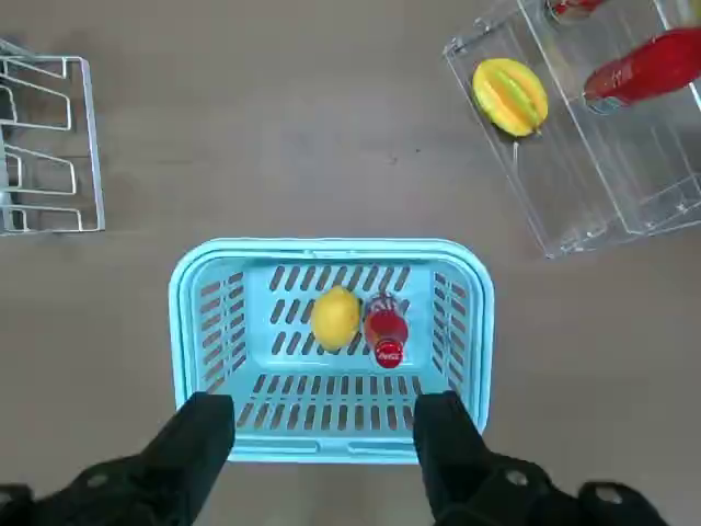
[request] Holding which one near the lens would still let the robot see more of the scene, the yellow fruit at (x=509, y=93) or the blue basket at (x=310, y=404)?
[reply] The yellow fruit
[request] Which is less likely to get stuck when fed through a small hole, the blue basket at (x=310, y=404) or the yellow fruit at (x=509, y=93)?
[reply] The yellow fruit
